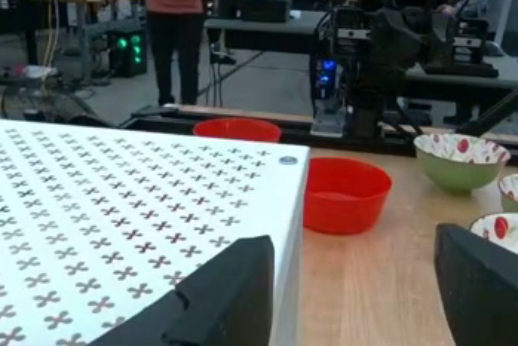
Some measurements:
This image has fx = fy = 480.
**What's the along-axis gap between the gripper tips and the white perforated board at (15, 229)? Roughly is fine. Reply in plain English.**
6 centimetres in the pointing direction.

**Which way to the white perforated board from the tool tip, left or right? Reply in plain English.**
I'm going with left.

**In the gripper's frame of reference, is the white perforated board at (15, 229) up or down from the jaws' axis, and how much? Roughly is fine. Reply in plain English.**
Move the gripper 3 centimetres down.

